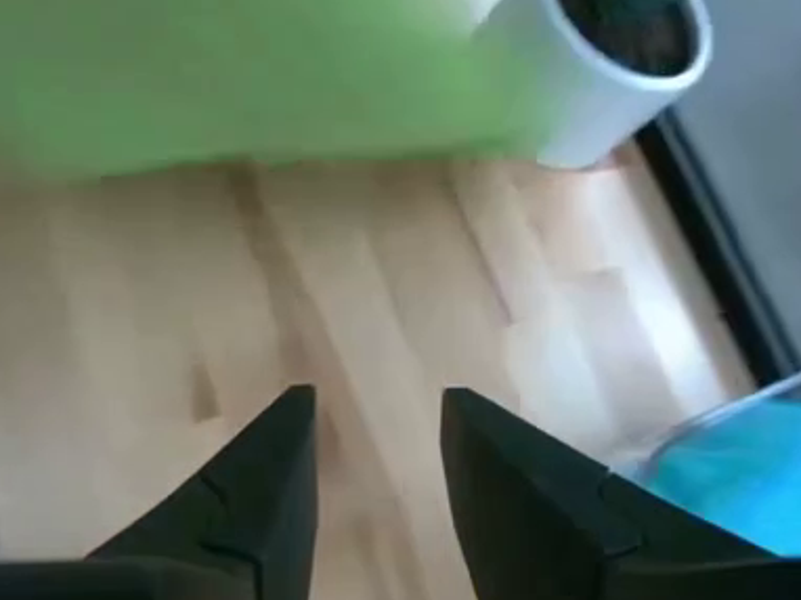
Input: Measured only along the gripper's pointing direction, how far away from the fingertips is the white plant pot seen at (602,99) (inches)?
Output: 9.0
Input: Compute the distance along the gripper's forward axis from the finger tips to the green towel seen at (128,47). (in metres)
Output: 0.234
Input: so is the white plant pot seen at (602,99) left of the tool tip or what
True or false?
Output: False
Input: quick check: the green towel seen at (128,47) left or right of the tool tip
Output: left
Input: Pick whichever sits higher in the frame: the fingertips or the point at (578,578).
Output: The fingertips
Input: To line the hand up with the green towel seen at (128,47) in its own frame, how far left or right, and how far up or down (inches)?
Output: left by 4.1, then up by 2.2
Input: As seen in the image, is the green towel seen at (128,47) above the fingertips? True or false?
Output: True
